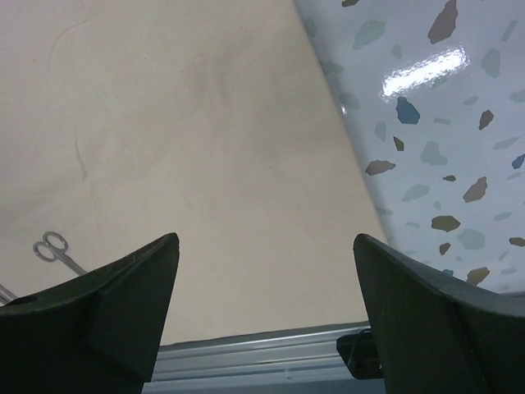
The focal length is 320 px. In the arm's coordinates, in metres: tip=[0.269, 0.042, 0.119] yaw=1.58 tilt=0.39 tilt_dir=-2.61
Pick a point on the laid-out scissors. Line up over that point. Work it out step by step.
Laid-out scissors: pixel (57, 252)
Where the gripper would land: (296, 151)
Gap right in the picture ≈ -0.265 m
Gap up in the picture ≈ -0.145 m
Picture right, in the arm's axes = (cos(yaw), sin(yaw)) = (cos(1.58), sin(1.58)) = (-0.009, 1.000)
Picture up, in the arm's axes = (-sin(yaw), cos(yaw)) = (-1.000, -0.009)
Move = gap right × picture right + gap up × picture up = -0.265 × (-0.009, 1.000) + (-0.145) × (-1.000, -0.009) = (0.147, -0.264) m
Goal = tip + move = (0.269, 0.042) + (0.147, -0.264) = (0.416, -0.222) m
Distance to move = √(0.147² + (-0.264)²) = 0.302 m
Lined up before the move (within 0.02 m)? 0.302 ≥ 0.02, so no
